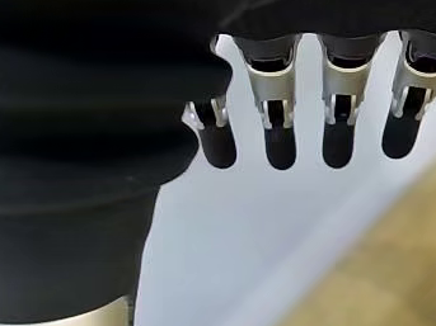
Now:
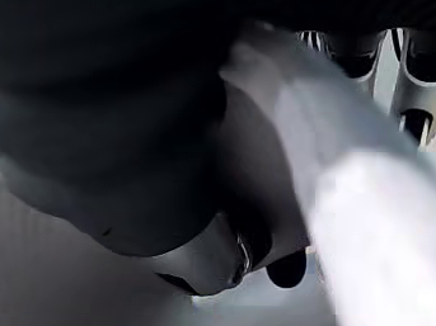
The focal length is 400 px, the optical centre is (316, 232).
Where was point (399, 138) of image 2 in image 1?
moved
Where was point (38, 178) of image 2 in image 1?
on the gripper
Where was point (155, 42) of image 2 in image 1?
on the gripper
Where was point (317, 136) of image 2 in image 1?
moved
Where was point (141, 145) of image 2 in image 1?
on the gripper
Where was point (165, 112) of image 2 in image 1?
on the gripper
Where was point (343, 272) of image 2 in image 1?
moved
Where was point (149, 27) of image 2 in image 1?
on the gripper
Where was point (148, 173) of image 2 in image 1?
on the gripper
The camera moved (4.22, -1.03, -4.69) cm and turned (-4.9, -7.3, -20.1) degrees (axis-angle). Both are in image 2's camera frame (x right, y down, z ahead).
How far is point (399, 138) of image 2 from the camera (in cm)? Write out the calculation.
Match in image 1: it moved, so can't triangulate
Depth by eye ≈ 6.6 cm
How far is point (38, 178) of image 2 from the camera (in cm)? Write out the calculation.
Match in image 1: it moves with the camera, so can't triangulate
Depth by eye ≈ 6.4 cm
